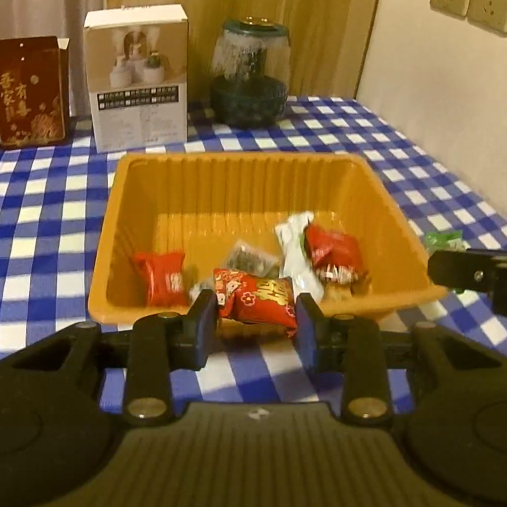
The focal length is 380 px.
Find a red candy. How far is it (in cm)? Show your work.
Position in the image: (246, 298)
Opposite edges: (251, 322), (258, 277)
Span in pixels = √((258 - 251)² + (322 - 277)²) = 46 px
True span ≈ 2.0 cm
Distance = focal length · true span / span in pixels = 380 · 2.0 / 46 = 16.5 cm
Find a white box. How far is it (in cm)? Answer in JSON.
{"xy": [134, 50], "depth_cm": 41.9}
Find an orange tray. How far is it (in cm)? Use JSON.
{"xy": [196, 204], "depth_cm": 40.2}
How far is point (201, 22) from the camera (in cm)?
55.5
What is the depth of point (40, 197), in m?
0.395
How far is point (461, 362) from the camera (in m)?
0.075
